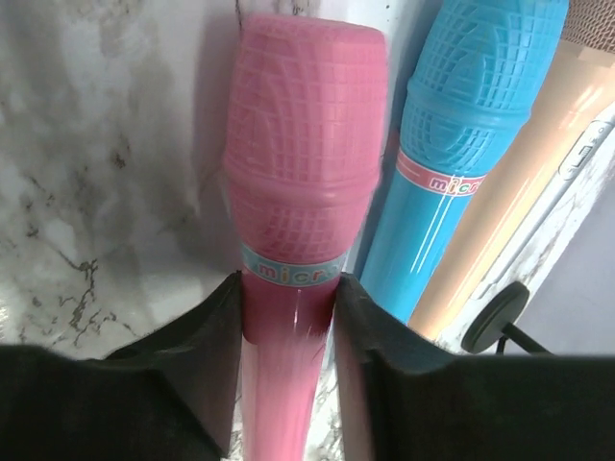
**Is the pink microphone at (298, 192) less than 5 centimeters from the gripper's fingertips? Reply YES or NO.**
NO

